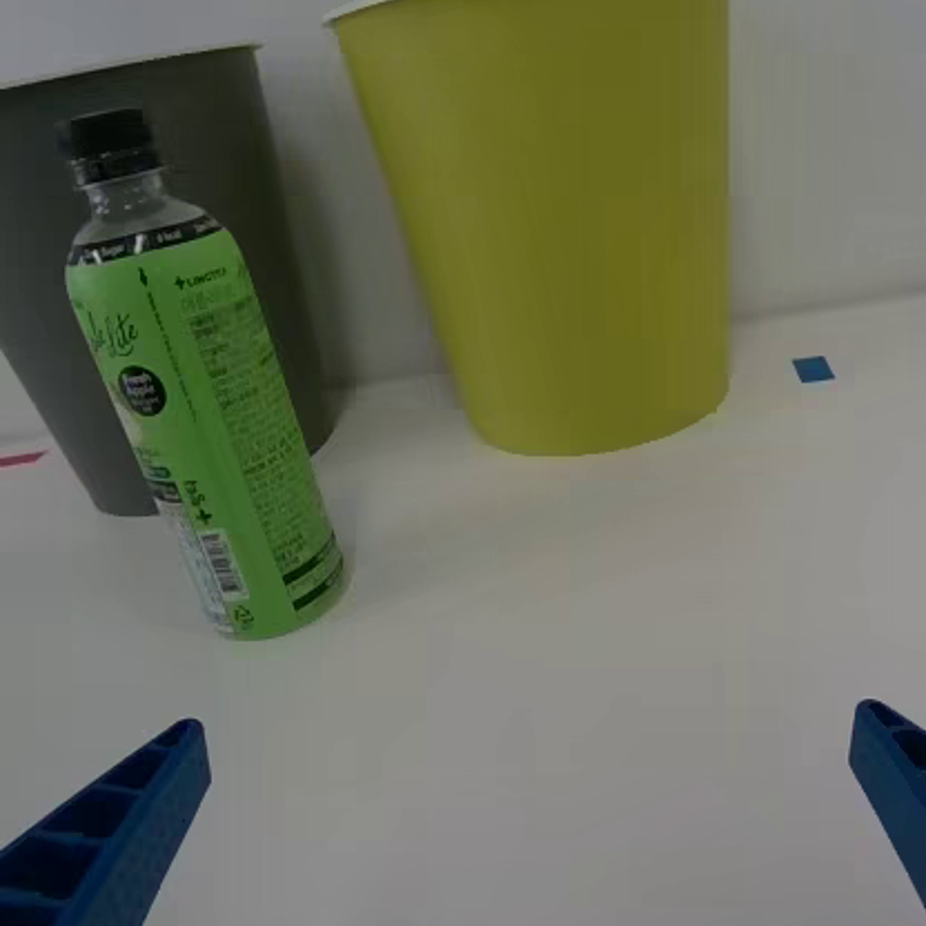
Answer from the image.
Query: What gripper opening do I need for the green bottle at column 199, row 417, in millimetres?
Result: 63 mm
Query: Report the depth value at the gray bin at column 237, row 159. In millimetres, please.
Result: 458 mm
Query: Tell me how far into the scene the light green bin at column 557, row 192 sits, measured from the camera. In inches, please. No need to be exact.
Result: 16 in
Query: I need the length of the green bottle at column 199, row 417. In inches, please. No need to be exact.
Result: 8 in
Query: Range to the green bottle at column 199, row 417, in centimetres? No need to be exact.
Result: 32 cm
